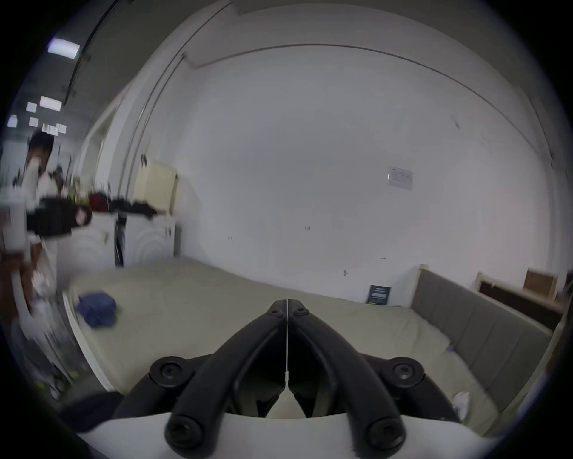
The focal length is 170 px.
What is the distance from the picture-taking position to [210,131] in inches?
59.36

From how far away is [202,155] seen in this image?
1523 millimetres

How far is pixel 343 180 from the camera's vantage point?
47.66 inches

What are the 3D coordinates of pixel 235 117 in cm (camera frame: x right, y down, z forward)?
(-52.2, -114.6, 144.0)

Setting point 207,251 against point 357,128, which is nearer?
point 357,128

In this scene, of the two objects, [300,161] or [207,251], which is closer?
[300,161]

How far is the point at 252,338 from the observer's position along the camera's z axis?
6.7cm

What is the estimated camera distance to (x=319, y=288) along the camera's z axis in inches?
48.82

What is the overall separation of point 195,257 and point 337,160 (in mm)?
1576

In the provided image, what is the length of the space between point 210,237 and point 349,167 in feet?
4.417

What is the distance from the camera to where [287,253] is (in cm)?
130.3

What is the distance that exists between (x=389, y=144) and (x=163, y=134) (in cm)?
270.2

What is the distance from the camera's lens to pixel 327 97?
1227 millimetres

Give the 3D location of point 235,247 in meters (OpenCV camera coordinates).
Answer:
(-0.435, 0.153, 1.409)

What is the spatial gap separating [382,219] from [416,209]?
317 mm

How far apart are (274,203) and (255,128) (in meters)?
0.761

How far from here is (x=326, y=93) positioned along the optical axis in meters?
1.229

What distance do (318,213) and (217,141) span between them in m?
1.229

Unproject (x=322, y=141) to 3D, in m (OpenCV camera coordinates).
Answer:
(0.290, -0.717, 1.246)

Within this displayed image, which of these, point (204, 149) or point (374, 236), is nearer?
point (374, 236)

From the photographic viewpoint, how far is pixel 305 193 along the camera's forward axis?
1276 millimetres
